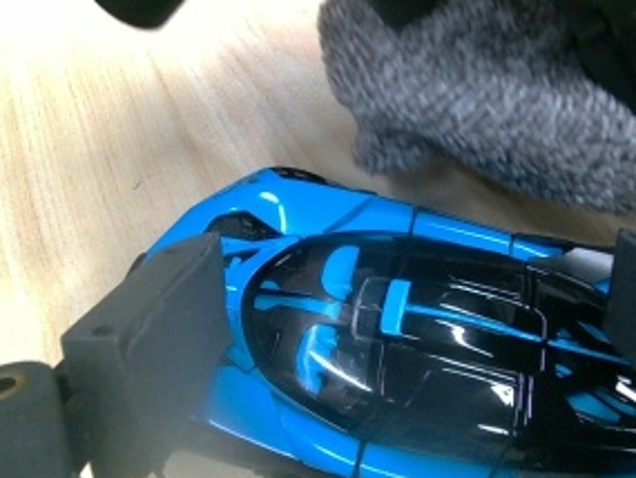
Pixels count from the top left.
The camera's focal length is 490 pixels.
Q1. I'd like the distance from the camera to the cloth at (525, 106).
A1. 10 centimeters from the camera.

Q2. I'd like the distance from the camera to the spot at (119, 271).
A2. 14 centimeters from the camera.

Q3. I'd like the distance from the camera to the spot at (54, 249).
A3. 14 centimeters from the camera.

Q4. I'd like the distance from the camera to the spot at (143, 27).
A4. 13 centimeters from the camera.

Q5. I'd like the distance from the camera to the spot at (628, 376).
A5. 8 centimeters from the camera.

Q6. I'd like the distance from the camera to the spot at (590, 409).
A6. 8 centimeters from the camera.

